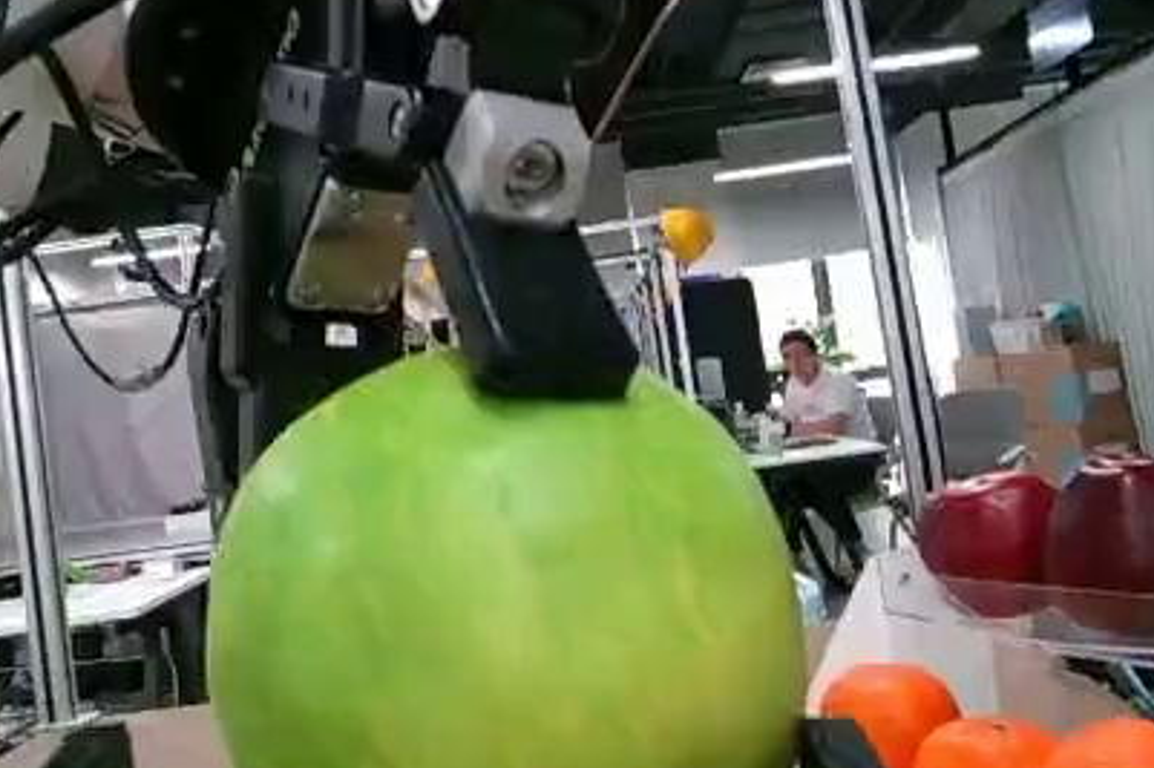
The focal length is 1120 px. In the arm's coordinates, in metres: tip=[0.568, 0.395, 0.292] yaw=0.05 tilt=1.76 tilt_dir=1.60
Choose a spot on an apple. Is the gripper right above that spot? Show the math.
Apple: pixel (507, 657)
Going straight down, the gripper lands at: (475, 722)
Gap right in the picture ~ 0.007 m
Gap up in the picture ~ -0.037 m (measured in the arm's xy plane; from this camera angle, the point appears above the landing spot)
Picture right, in the arm's axes = (cos(yaw), sin(yaw)) = (cos(0.05), sin(0.05)) = (0.999, 0.050)
Picture up, in the arm's axes = (-sin(yaw), cos(yaw)) = (-0.050, 0.999)
Move = gap right * picture right + gap up * picture up = 0.007 * (0.999, 0.050) + (-0.037) * (-0.050, 0.999) = (0.009, -0.037) m
Goal = tip + move = (0.568, 0.395) + (0.009, -0.037) = (0.577, 0.358) m
Distance to move = sqrt(0.009**2 + (-0.037)**2) = 0.038 m
Lined up (within 0.02 m)? 0.038 >= 0.02, so no
